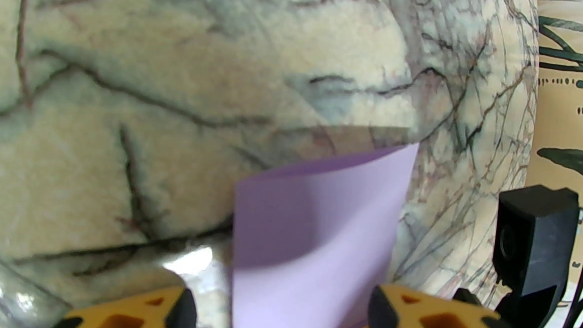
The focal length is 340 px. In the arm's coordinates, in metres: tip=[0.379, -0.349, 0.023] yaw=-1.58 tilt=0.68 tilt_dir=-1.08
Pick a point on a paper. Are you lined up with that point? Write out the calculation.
Paper: at (315, 226)
Going straight down, the gripper lands at: (241, 272)
Error right in the image ≈ 0.030 m
Error up in the image ≈ 0.009 m
Image right, in the arm's axes = (cos(yaw), sin(yaw)) = (cos(-1.58), sin(-1.58)) = (-0.009, -1.000)
Image up, in the arm's axes = (-sin(yaw), cos(yaw)) = (1.000, -0.009)
Move = error right * image right + error up * image up = 0.030 * (-0.009, -1.000) + 0.009 * (1.000, -0.009) = (0.009, -0.030) m
Target = tip + move = (0.379, -0.349) + (0.009, -0.030) = (0.388, -0.379) m
Length of the move = sqrt(0.009^2 + (-0.030)^2) = 0.031 m
Lined up (within 0.02 m)? 0.031 >= 0.02, so no
